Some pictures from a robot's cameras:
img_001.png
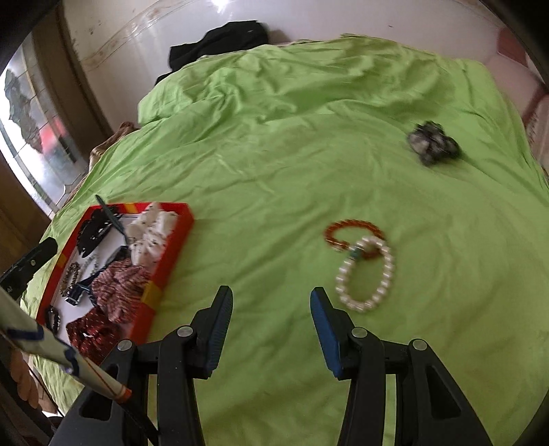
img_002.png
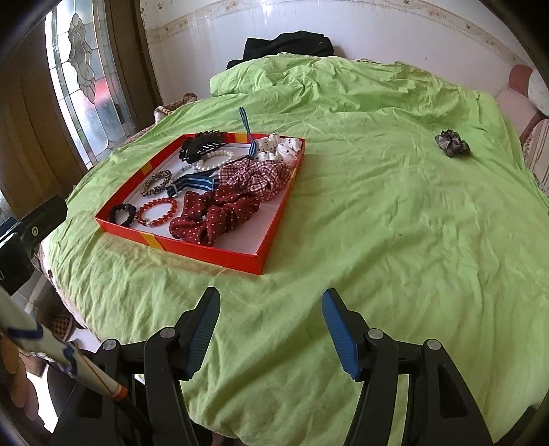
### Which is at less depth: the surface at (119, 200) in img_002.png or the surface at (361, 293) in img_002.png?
The surface at (361, 293) in img_002.png

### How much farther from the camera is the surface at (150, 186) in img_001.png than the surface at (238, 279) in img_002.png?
15.5 cm

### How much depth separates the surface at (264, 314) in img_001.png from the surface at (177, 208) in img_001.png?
8.2 cm

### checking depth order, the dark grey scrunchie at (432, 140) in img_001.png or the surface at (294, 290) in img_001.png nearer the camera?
The surface at (294, 290) in img_001.png

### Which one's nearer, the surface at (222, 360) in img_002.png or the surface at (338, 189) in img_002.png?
The surface at (222, 360) in img_002.png

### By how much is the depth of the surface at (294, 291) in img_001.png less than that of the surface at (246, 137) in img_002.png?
17.9 cm

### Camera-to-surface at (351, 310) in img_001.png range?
16.9 cm

